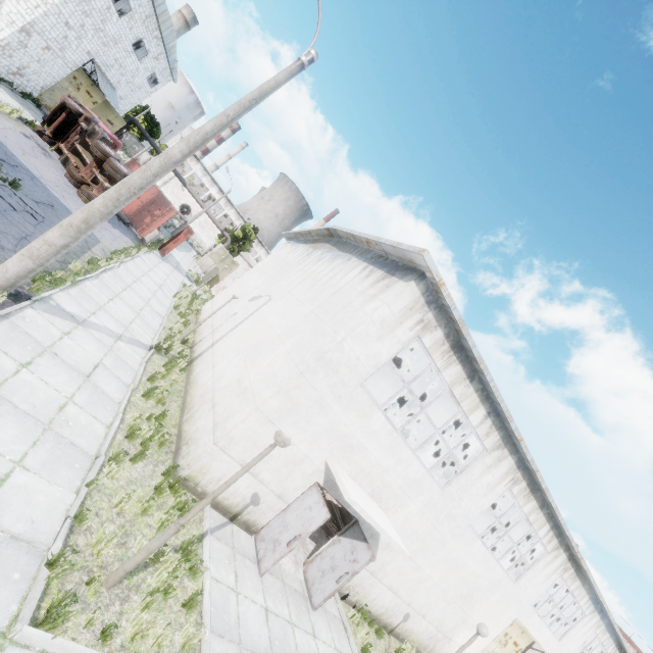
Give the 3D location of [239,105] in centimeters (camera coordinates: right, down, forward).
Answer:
(-200, -506, 747)

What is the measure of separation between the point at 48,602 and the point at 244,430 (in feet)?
14.0

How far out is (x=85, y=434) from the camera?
645 centimetres

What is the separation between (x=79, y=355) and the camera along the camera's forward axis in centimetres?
794

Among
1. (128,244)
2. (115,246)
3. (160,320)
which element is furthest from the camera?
(128,244)

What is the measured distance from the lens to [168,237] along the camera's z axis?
117ft

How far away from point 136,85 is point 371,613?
43.4 meters

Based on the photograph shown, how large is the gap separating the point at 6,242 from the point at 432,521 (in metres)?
15.4

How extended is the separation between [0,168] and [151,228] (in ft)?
42.7

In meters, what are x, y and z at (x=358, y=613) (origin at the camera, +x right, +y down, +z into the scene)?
(1.12, 9.97, 11.34)

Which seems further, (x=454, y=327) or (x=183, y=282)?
(x=183, y=282)

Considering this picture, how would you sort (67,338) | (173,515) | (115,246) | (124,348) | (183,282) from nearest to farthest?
(173,515)
(67,338)
(124,348)
(115,246)
(183,282)

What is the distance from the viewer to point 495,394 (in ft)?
32.4

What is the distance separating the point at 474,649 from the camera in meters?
14.9

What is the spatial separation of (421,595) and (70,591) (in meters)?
12.6

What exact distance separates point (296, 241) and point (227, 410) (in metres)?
14.7

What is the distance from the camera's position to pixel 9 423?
525cm

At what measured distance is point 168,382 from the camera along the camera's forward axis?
1120 centimetres

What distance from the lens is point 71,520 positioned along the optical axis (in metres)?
4.88

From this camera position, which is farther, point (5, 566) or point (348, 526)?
point (348, 526)

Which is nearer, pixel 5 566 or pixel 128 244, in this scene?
pixel 5 566

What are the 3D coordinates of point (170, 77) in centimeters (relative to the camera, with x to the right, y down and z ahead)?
(-1637, -2624, 3434)

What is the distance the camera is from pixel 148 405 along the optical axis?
9094mm
